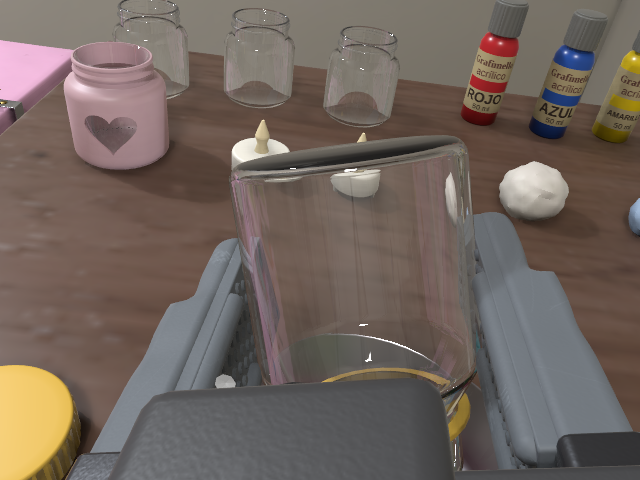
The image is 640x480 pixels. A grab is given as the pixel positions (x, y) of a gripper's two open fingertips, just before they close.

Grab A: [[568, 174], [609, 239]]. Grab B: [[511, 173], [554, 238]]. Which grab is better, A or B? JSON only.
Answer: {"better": "B", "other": "misses"}

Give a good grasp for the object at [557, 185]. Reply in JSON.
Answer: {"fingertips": [[468, 174], [597, 227]]}

